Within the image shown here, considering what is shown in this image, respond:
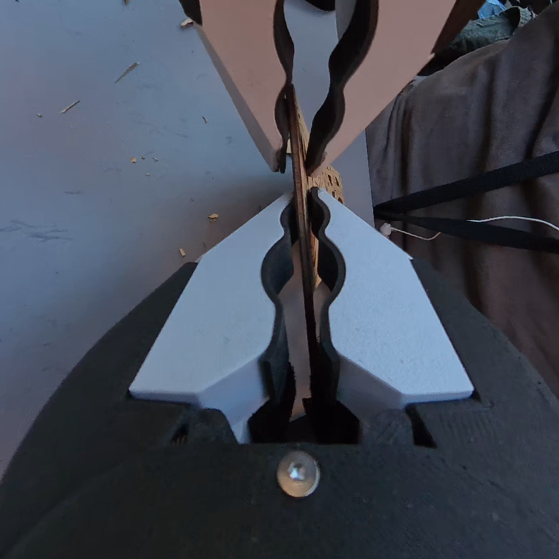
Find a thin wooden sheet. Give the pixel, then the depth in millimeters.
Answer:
[300, 181], 120 millimeters

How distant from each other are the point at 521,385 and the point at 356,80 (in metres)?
0.08

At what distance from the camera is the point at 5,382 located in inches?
5.93

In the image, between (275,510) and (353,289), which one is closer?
(275,510)

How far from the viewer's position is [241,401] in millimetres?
75

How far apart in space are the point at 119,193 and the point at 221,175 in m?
0.06

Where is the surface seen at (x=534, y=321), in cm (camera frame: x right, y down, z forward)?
(20.3, 3.0, 27.5)

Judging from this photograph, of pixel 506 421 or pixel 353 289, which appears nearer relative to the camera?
pixel 506 421

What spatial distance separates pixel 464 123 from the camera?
0.30 metres

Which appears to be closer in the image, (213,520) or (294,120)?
(213,520)

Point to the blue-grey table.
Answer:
(22, 214)

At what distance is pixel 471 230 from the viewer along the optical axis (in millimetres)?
285

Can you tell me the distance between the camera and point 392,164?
341 millimetres

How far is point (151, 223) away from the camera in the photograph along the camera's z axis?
0.607ft

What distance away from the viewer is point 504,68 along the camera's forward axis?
275 millimetres

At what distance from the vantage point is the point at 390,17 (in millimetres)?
77

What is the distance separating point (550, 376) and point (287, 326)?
0.21 meters

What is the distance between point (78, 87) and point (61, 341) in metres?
0.11

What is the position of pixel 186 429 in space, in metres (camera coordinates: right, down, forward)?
(-0.015, 0.024, 0.067)
